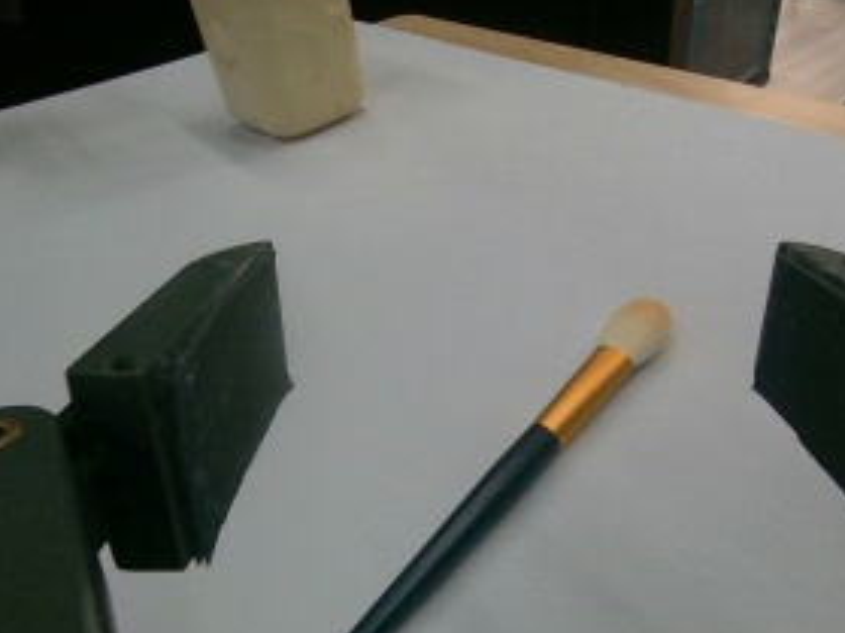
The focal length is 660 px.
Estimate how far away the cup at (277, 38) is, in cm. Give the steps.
Physical size: about 9.5 cm
Endpoints: (211, 55), (352, 19)
Size in the image = sqrt((352 - 211)^2 + (55 - 19)^2) = 146 px
Distance from the camera = focal length * physical size / size in the image = 660 * 9.5 / 146 = 42.9 cm
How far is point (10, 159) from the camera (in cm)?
47.6
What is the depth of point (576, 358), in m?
0.251
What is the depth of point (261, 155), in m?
0.436
